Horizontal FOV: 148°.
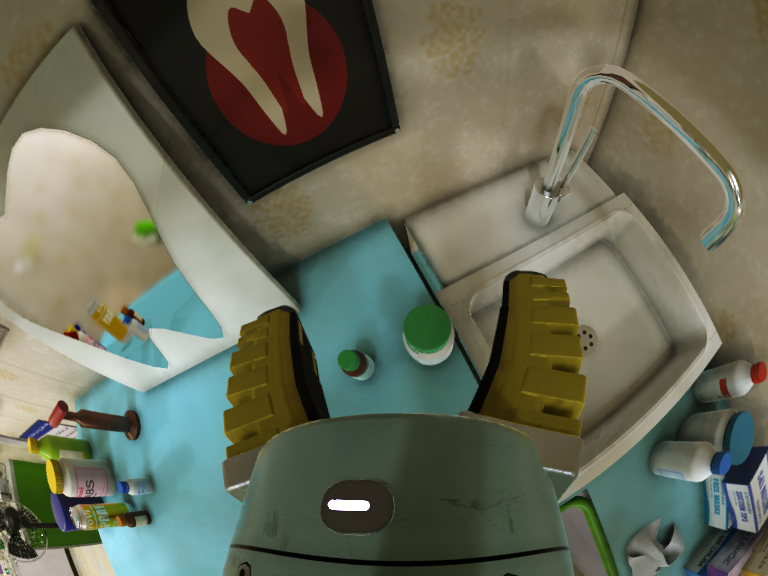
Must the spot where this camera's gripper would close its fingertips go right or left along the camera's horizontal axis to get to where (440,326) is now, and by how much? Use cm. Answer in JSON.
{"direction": "right", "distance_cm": 4.8}

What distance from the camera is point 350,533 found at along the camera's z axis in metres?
0.027

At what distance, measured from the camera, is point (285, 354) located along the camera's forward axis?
92 mm

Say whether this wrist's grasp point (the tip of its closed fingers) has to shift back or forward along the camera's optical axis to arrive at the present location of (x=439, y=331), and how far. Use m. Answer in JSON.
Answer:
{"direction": "forward", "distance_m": 0.166}

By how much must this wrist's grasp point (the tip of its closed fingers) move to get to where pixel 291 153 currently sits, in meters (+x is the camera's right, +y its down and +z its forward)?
(-0.102, -0.155, 0.156)

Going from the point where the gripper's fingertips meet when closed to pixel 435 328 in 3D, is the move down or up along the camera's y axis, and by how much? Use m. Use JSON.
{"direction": "down", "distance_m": 0.022}

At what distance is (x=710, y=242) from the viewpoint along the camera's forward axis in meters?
0.134

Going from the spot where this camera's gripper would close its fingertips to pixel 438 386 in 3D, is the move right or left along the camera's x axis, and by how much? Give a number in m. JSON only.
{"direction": "right", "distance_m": 0.057}

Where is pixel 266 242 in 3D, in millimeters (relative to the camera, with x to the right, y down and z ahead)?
(-157, -61, 374)

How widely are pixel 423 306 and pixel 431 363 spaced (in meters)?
0.076

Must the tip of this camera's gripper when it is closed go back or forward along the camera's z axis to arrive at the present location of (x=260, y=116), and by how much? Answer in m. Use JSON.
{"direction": "forward", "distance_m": 0.106}

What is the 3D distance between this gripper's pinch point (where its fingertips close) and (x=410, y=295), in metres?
0.268

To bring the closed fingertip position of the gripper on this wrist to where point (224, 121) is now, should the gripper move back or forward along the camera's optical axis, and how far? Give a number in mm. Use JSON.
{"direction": "forward", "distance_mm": 93}

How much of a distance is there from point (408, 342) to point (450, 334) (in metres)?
0.042

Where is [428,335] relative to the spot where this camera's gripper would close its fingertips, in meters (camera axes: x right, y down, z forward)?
(0.036, 0.029, 0.166)

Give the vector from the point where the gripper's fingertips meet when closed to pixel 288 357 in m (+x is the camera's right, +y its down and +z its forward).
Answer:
(-0.038, 0.005, -0.026)

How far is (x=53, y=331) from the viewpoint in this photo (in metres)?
0.221

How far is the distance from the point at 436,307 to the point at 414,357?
65 millimetres

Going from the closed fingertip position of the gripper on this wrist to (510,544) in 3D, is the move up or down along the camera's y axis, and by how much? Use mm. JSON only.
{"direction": "down", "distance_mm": 16}

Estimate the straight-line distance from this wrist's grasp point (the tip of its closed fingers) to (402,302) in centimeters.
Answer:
26.6
